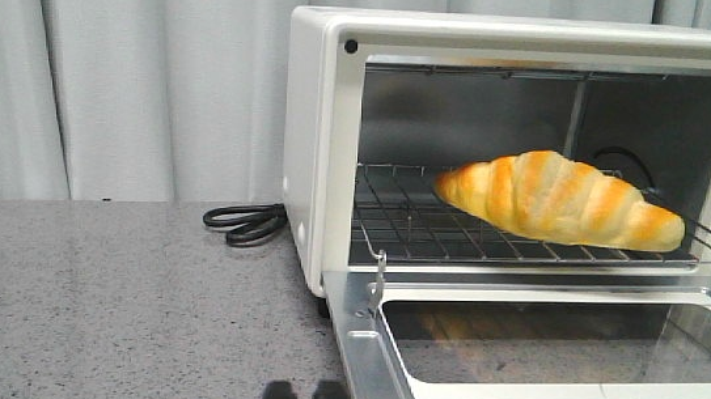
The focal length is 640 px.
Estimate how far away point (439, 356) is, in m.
0.42
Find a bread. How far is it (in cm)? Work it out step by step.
Location: (538, 195)
Edges: (552, 241), (568, 160)
Apparent size = sqrt((568 - 552)^2 + (241 - 160)^2) = 83 px
Actual size: about 5.3 cm
Distance = focal length * actual size / apparent size = 640 * 5.3 / 83 = 40.9 cm
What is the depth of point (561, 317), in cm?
47.8
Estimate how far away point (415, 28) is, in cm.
37.0
